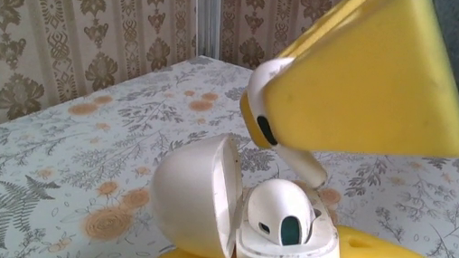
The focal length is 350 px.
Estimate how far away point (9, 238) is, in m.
0.32
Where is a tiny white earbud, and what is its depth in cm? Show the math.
Position in the image: (280, 212)
Endpoints: (248, 212), (313, 212)
Apparent size = 313 - 248 = 65 px
True size ~ 1.3 cm
Distance = focal length * true size / apparent size = 350 * 1.3 / 65 = 7.0 cm
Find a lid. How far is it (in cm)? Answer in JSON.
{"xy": [198, 186], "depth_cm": 6.1}
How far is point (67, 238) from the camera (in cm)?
32.8
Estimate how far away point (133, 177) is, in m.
0.41
